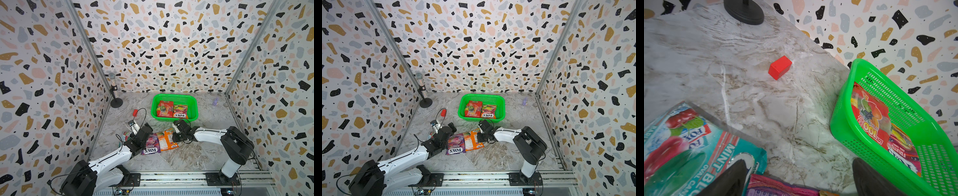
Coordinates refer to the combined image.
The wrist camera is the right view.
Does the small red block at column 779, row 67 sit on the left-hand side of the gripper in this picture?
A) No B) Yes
B
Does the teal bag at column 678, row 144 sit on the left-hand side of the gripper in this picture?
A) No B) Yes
B
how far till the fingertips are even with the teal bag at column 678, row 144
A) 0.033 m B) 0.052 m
A
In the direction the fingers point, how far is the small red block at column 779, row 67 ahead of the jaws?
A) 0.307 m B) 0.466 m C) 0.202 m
C
